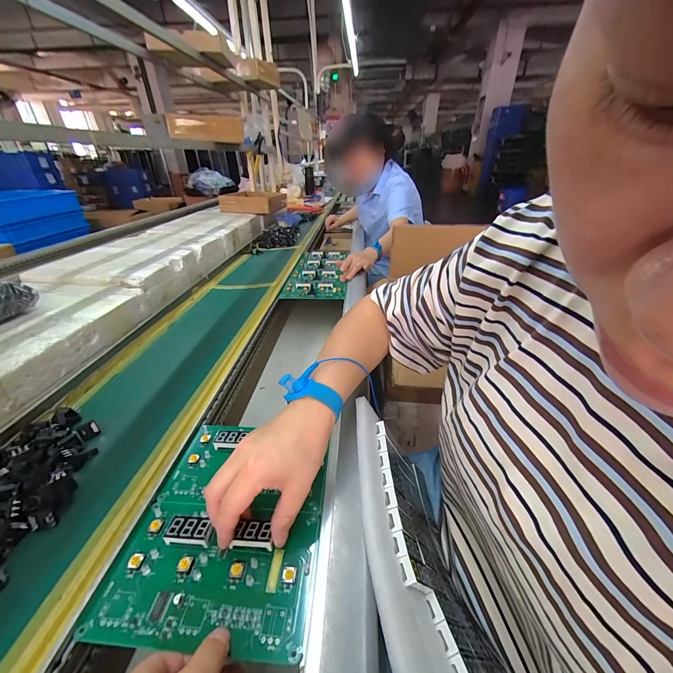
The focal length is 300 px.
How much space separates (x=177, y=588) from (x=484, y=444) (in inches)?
10.74

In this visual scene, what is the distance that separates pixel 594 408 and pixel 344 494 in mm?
221

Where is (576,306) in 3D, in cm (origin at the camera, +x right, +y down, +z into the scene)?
(16.1, -2.0, 20.3)

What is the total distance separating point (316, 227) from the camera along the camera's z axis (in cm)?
139.9

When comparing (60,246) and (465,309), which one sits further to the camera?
(60,246)

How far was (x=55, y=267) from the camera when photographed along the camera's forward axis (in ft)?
2.254

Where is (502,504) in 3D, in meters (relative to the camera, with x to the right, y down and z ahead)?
(0.123, 0.124, 0.223)

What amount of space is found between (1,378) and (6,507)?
0.217 meters

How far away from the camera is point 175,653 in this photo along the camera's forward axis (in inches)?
8.27

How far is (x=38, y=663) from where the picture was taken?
0.203m

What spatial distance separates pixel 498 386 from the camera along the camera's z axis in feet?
0.805

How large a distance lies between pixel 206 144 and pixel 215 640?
1.171 metres

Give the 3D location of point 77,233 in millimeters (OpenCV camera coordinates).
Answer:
(-1614, -644, 1879)

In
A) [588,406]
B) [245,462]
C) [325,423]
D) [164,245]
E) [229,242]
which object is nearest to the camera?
[588,406]

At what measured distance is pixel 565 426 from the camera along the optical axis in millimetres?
198

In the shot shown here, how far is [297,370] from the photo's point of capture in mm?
656

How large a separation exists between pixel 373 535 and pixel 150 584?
0.185m

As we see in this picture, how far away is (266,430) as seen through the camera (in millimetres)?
272

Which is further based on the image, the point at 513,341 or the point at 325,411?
the point at 325,411

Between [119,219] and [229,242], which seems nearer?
[229,242]

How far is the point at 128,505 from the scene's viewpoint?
0.288 metres

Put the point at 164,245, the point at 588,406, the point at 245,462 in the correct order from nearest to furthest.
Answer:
the point at 588,406 → the point at 245,462 → the point at 164,245

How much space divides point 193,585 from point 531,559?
0.828ft
